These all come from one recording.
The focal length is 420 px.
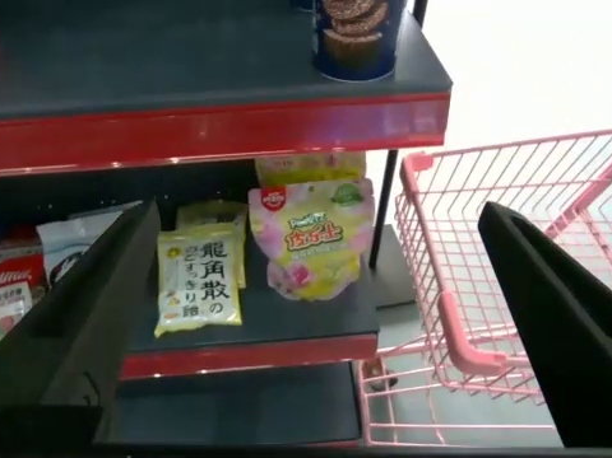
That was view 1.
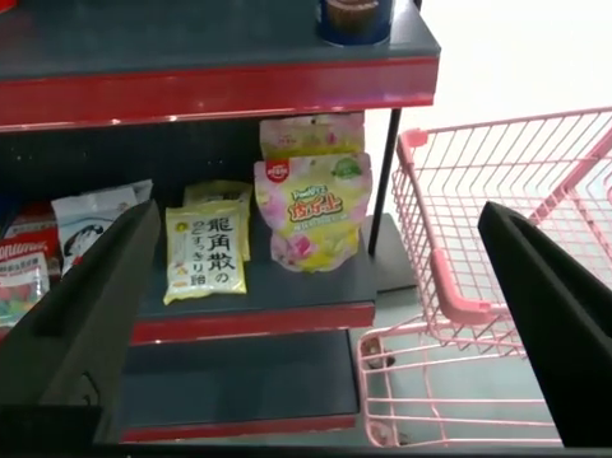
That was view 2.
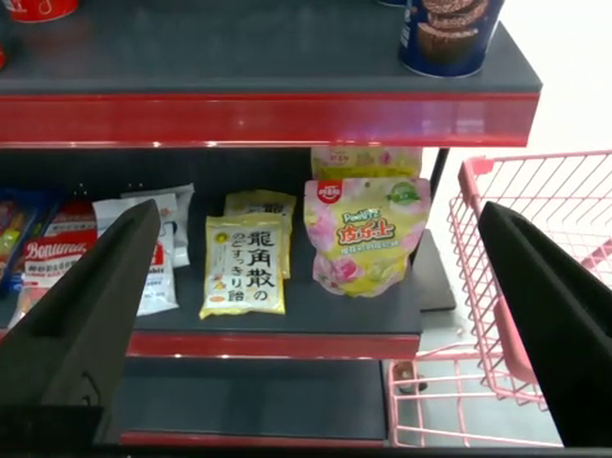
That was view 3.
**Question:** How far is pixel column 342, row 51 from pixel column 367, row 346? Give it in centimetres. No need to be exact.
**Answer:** 46

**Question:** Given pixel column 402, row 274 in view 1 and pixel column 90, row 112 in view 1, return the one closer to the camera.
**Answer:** pixel column 90, row 112 in view 1

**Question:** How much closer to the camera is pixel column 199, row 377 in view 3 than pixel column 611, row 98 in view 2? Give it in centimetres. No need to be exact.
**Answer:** 76

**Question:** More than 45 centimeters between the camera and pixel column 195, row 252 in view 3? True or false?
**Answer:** true

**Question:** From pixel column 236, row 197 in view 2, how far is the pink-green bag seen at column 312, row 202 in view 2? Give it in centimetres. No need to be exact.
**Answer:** 21

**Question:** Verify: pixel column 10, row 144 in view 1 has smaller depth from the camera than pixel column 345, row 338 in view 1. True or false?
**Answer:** true

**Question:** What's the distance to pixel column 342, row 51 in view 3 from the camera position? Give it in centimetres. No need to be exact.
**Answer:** 33

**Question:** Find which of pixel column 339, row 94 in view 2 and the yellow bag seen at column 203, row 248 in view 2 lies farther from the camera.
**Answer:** yellow bag seen at column 203, row 248 in view 2

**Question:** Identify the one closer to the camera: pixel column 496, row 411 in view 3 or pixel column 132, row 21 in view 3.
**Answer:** pixel column 132, row 21 in view 3

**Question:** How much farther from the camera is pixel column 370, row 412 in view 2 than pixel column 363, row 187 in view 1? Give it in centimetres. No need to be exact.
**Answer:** 44

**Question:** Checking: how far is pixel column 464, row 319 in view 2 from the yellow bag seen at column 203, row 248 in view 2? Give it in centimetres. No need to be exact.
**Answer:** 44

